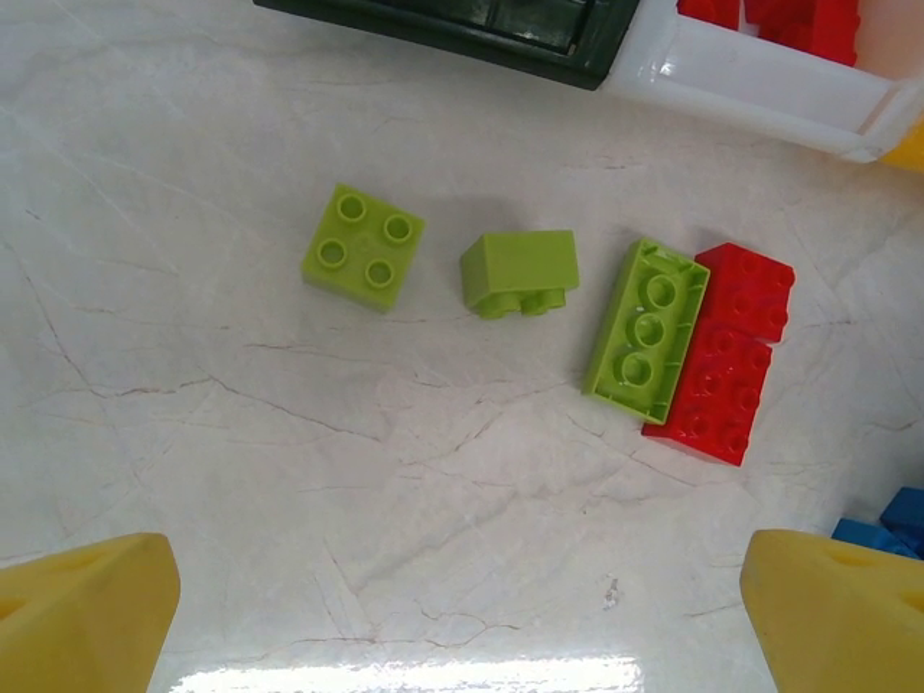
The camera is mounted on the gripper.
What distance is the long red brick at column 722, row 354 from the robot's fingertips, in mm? 153 mm in a straight line.
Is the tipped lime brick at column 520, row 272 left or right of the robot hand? Right, that's it.
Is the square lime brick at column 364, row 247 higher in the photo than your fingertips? Yes.
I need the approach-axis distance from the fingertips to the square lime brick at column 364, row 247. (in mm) Around 112 mm to go.
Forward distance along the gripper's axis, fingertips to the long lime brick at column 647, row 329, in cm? The long lime brick at column 647, row 329 is 12.9 cm ahead.
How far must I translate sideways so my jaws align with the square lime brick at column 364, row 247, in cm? Roughly 2.9 cm to the left for the square lime brick at column 364, row 247.
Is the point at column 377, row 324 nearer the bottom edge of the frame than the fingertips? No.
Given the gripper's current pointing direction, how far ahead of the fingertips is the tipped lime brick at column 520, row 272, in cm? The tipped lime brick at column 520, row 272 is 10.6 cm ahead.
